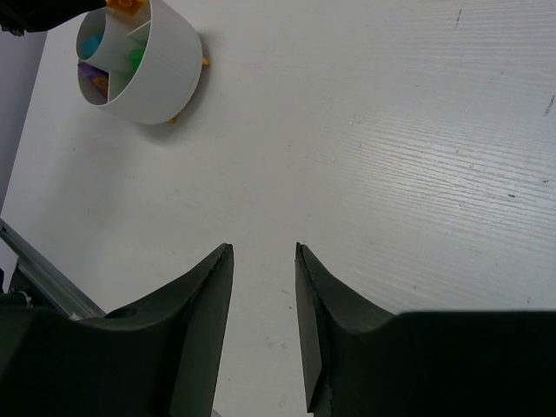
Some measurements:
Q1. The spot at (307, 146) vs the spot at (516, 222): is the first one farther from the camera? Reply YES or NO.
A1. YES.

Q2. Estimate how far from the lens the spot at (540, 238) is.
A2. 235mm.

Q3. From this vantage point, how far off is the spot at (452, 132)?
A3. 274mm.

